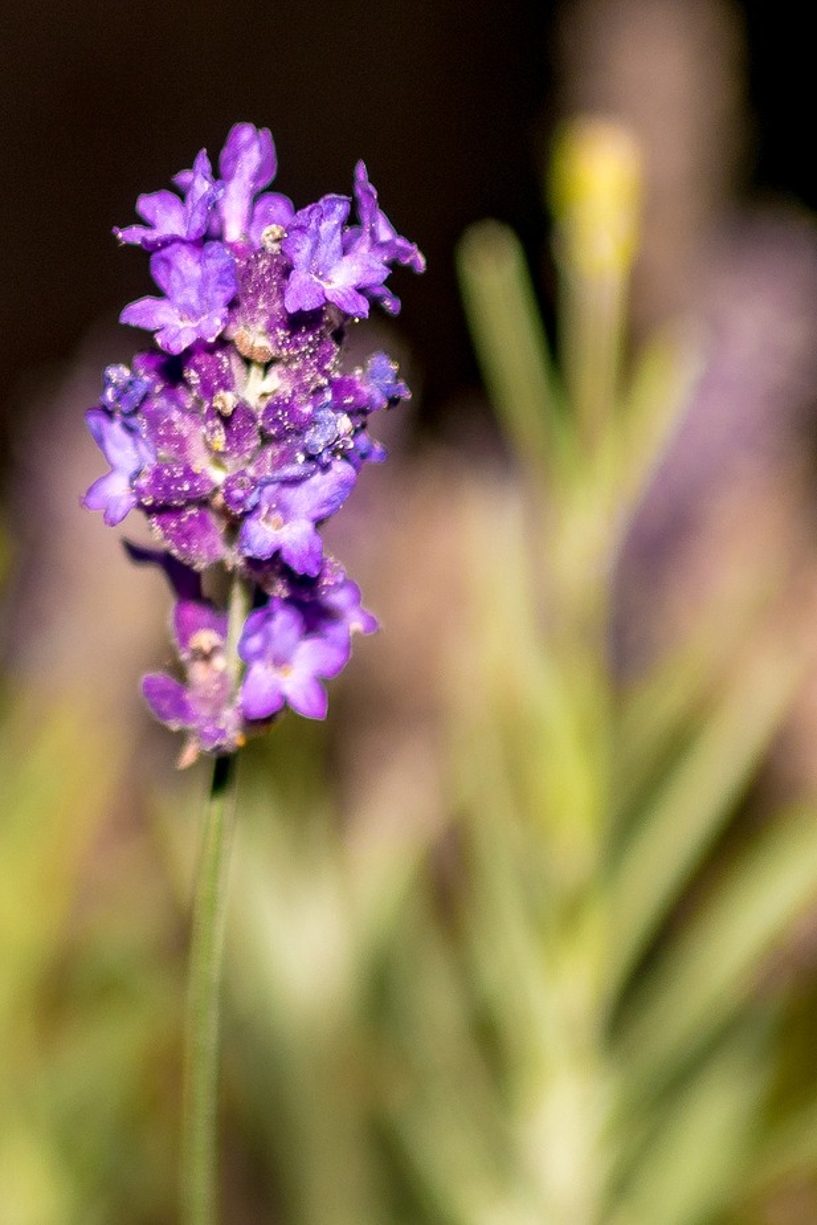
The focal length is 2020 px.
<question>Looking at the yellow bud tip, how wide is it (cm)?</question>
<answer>0.8</answer>
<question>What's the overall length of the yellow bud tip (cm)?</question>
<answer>1.3</answer>
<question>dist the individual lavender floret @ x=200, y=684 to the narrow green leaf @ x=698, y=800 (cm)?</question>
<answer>7.0</answer>
